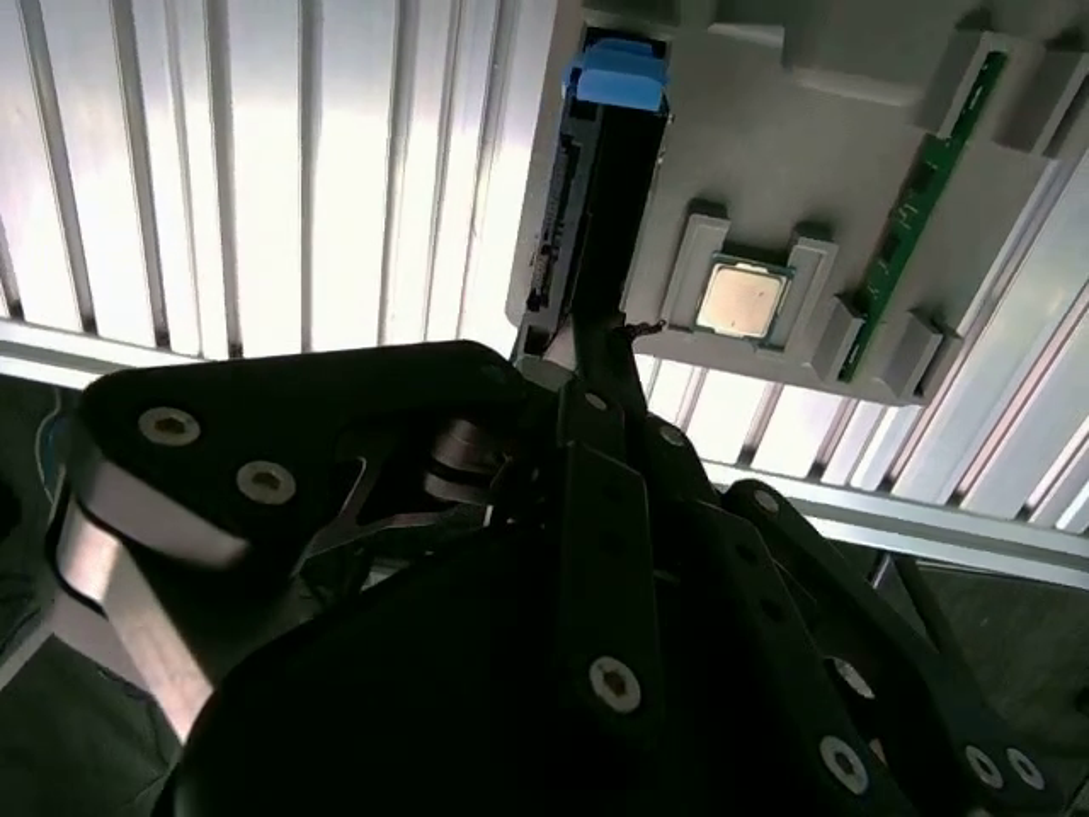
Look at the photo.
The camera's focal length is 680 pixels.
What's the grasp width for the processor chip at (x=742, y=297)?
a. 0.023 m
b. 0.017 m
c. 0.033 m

c

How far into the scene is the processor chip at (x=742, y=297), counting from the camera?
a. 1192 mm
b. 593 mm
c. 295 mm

c

